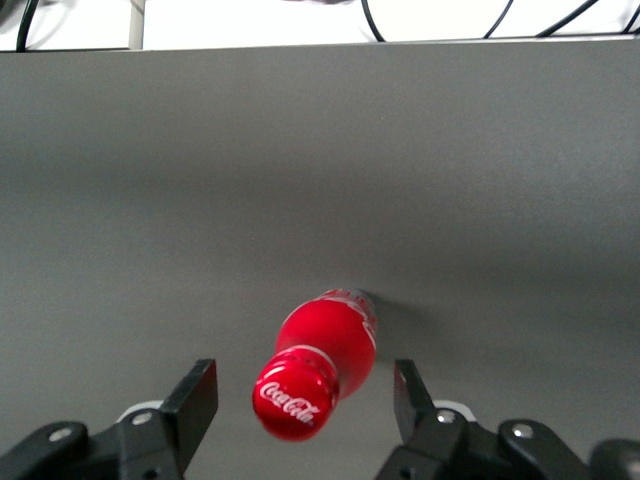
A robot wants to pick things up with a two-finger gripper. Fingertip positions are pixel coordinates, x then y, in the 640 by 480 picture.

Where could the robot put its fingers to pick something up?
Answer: [[248, 347], [358, 412]]

